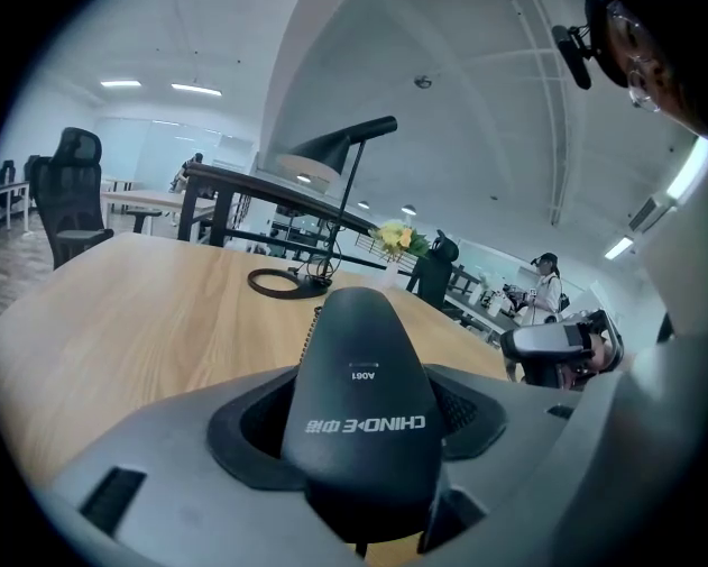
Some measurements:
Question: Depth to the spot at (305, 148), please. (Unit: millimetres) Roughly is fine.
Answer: 286 millimeters.

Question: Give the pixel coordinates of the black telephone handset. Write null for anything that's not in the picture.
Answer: (359, 380)

